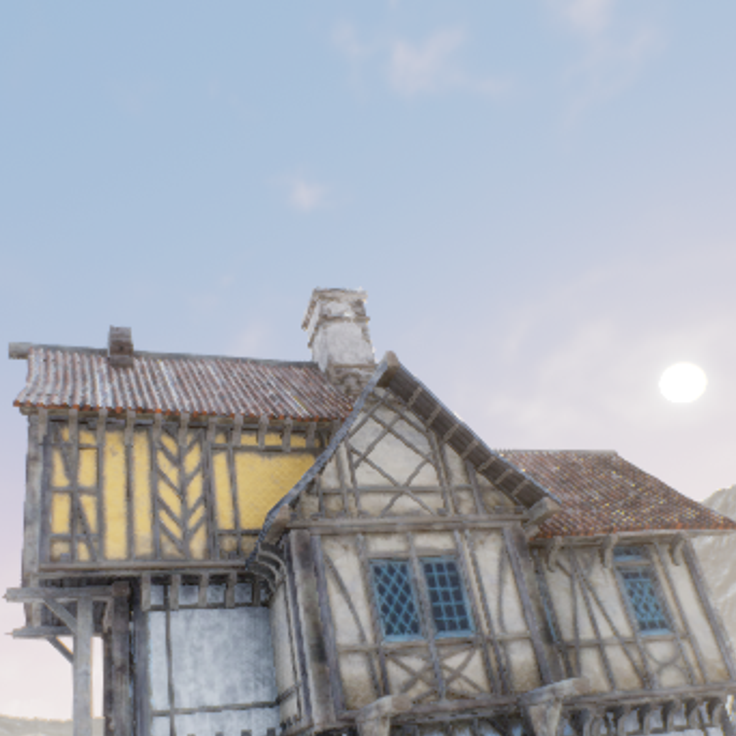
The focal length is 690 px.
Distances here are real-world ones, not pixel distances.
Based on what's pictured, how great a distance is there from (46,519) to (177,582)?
2507 millimetres

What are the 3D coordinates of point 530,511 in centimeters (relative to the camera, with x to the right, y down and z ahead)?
(277, 258, 1228)

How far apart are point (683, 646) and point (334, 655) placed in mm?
7217

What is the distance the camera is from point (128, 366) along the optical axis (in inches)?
590

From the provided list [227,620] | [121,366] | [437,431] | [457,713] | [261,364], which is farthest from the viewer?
[261,364]

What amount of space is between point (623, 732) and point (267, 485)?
7900mm

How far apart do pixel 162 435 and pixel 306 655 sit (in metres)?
5.19

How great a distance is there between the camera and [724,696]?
13016mm

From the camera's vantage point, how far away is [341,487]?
11538mm

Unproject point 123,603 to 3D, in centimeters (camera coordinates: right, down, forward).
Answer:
(-437, 422, 1136)

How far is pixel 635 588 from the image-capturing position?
13614 millimetres

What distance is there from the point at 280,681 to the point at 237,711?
2.97ft

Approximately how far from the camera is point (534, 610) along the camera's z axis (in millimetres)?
11355

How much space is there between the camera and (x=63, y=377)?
1374cm

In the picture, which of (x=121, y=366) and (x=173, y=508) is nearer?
(x=173, y=508)

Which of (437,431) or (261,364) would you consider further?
(261,364)

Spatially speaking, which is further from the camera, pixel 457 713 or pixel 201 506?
pixel 201 506

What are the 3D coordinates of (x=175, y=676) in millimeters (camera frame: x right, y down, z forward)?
(-3297, 5312, 10831)

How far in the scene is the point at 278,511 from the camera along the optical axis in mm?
10300

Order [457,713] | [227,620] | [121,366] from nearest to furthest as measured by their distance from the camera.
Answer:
[457,713] → [227,620] → [121,366]

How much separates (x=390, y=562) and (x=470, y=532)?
1.61 meters

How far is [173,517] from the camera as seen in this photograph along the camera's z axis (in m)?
11.9

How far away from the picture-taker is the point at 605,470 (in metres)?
16.9
